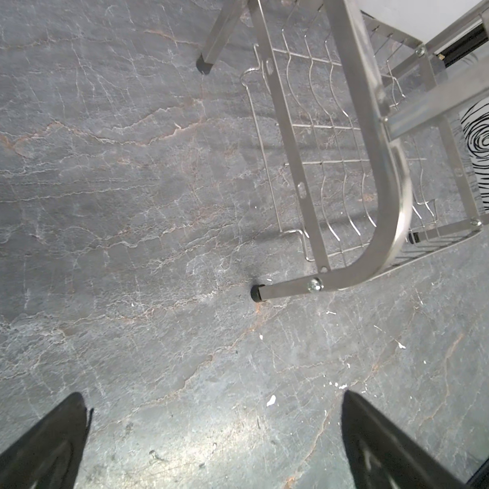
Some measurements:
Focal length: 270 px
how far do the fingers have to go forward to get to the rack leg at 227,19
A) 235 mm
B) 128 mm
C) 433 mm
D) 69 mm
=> A)
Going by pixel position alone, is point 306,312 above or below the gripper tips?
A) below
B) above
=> B)
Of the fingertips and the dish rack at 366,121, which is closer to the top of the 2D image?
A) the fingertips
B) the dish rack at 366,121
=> B)
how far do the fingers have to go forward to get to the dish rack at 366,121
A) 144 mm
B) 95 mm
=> B)
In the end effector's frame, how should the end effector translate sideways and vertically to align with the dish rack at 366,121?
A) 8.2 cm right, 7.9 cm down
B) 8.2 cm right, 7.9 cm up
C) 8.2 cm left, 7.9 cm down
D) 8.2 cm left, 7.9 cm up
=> B)
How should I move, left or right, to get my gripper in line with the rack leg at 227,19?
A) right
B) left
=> A)
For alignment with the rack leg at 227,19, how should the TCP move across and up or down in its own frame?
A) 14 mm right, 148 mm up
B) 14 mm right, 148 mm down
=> A)
